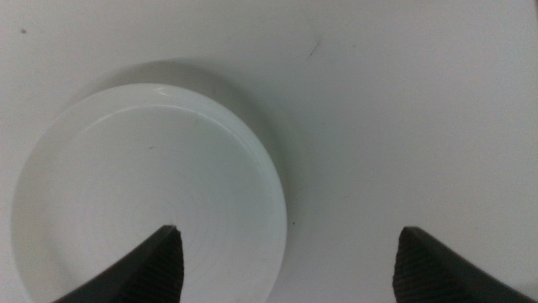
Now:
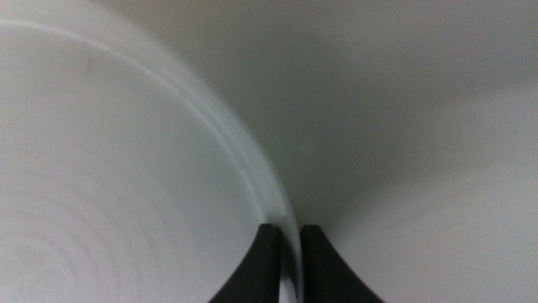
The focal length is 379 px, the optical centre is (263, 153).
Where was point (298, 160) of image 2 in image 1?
[281, 177]
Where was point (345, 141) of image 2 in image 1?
[303, 169]
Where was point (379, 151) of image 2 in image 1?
[318, 175]
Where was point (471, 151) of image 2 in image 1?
[359, 176]
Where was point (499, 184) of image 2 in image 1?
[373, 193]
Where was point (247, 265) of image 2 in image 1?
on the gripper
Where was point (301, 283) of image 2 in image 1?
on the gripper
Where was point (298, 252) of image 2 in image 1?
on the gripper
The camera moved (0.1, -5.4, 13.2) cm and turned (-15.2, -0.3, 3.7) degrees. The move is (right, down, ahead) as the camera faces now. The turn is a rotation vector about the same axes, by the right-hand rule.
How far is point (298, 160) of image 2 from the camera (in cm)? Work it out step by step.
Same point in image 1: (281, 177)
Lens distortion: small
Without the rotation = (281, 177) rotated by (15.2, 0.3, -3.7) degrees = (282, 74)
Shift in y = 74 - 160 = -86 px
Pixels from centre = 74 - 153 = -79 px
Depth = (focal length * move down - pixels from centre * move ahead) / shift = (379 * (-5.4) - (-79) * 13.2) / (-86) = (-2046.6 - (-1042.8)) / (-86) = -1003.8 / (-86) = 11.7 cm
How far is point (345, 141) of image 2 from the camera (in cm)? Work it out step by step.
Same point in image 1: (303, 169)
Lens distortion: small
Without the rotation = (303, 169) rotated by (15.2, 0.3, -3.7) degrees = (304, 64)
Shift in y = 64 - 141 = -77 px
Pixels from centre = 64 - 153 = -89 px
Depth = (focal length * move down - pixels from centre * move ahead) / shift = (379 * (-5.4) - (-89) * 13.2) / (-77) = (-2046.6 - (-1174.8)) / (-77) = -871.8 / (-77) = 11.3 cm
